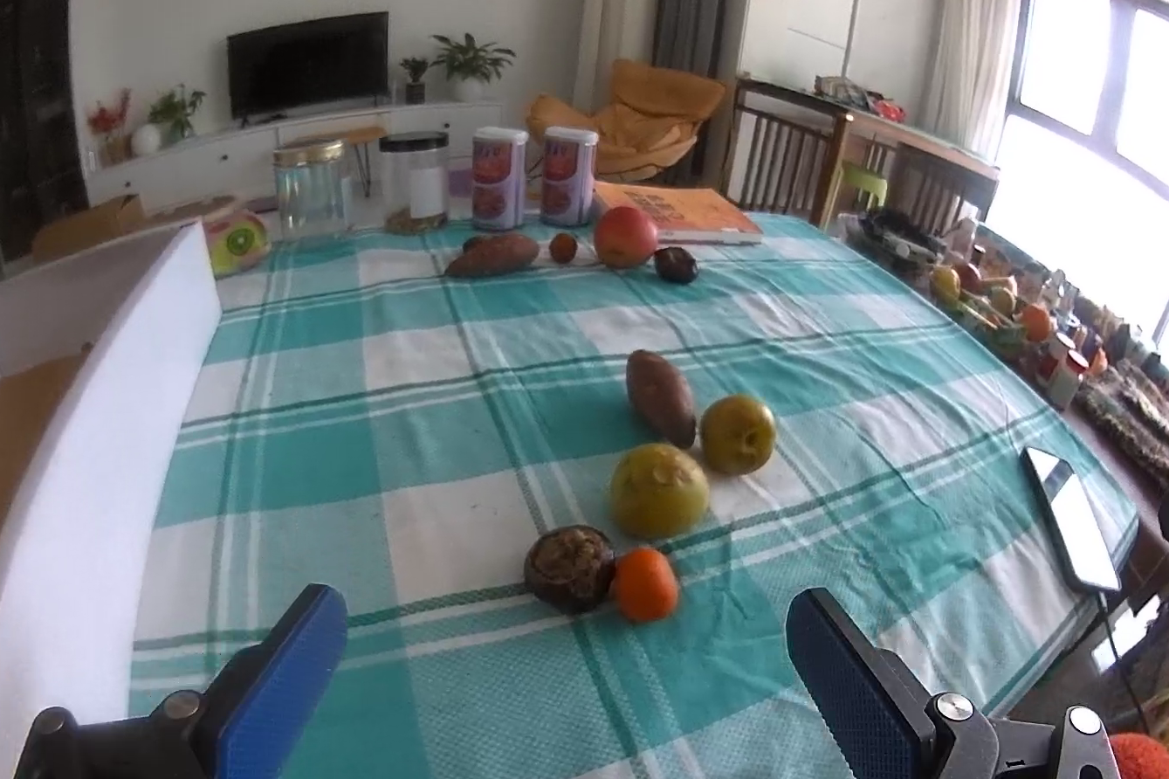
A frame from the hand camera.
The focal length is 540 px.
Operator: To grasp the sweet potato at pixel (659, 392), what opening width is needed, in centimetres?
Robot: 4 cm
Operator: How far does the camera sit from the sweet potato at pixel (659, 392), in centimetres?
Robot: 34 cm
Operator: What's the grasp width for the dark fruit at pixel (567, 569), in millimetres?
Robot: 41 mm
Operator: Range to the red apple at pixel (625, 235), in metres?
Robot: 0.51 m
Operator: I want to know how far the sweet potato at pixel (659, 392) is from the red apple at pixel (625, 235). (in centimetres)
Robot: 24 cm
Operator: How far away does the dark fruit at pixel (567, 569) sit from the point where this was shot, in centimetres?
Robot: 24 cm
